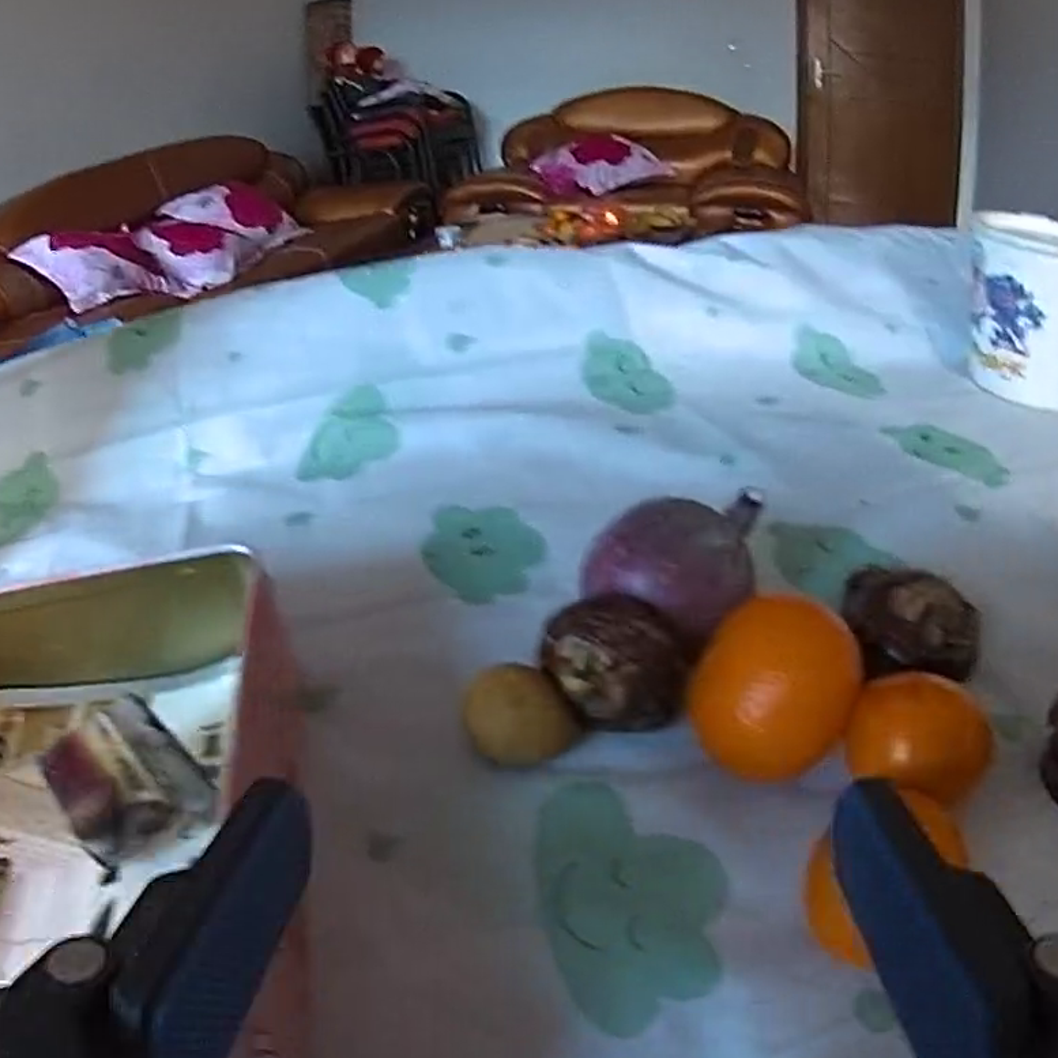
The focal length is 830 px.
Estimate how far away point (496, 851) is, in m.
0.191
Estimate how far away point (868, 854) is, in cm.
9.8
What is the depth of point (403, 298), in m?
0.422
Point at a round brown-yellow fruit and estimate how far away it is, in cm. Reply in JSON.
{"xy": [519, 719], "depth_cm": 20.7}
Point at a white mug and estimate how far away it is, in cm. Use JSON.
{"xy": [1049, 289], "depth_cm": 36.3}
